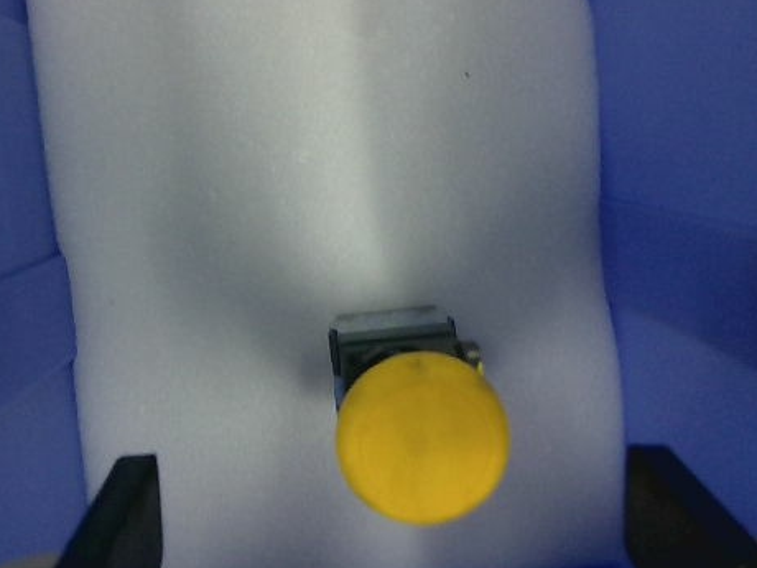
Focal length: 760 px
From the wrist camera view, how far is the yellow button from the fingertips, in mm?
=> roughly 11 millimeters
